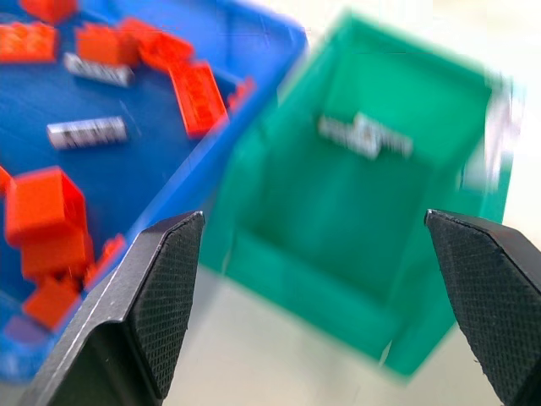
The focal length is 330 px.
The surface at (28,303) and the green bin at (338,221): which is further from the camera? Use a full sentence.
Out of the surface at (28,303) and the green bin at (338,221), the one further from the camera is the green bin at (338,221).
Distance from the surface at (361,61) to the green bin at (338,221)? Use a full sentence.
A string stretched from the green bin at (338,221) to the surface at (361,61) would measure 10.4cm.
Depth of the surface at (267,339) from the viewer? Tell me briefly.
From the lens, the surface at (267,339) is about 17.0cm away.
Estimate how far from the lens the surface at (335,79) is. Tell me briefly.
The surface at (335,79) appears at a camera distance of 22.3cm.
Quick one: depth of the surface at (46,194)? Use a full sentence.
The distance between the lens and the surface at (46,194) is 15.8cm.
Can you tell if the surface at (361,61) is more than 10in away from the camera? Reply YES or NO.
NO
